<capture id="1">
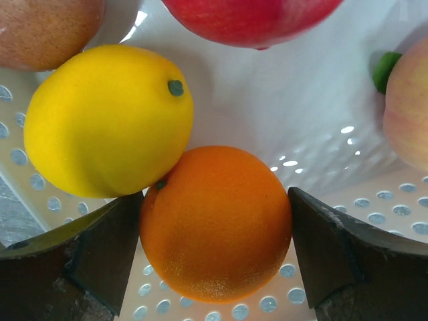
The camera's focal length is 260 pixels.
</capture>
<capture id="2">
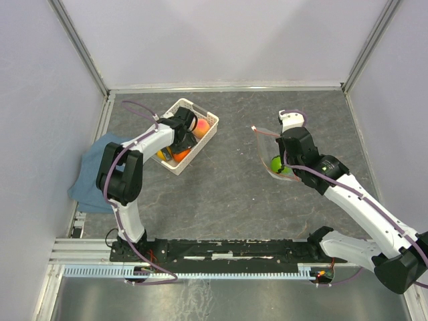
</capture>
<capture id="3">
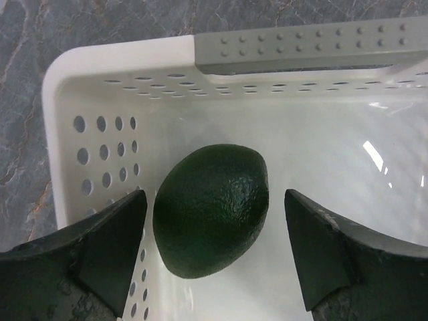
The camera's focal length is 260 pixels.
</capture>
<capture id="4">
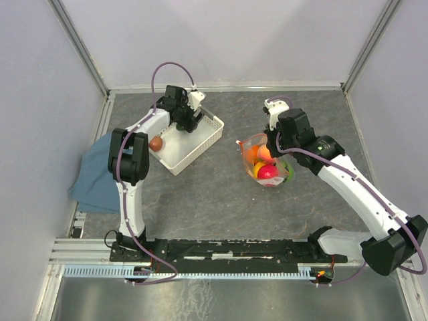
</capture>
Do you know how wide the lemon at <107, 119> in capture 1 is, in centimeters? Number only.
6.6

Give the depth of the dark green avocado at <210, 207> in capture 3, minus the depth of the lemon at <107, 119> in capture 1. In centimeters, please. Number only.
2.6

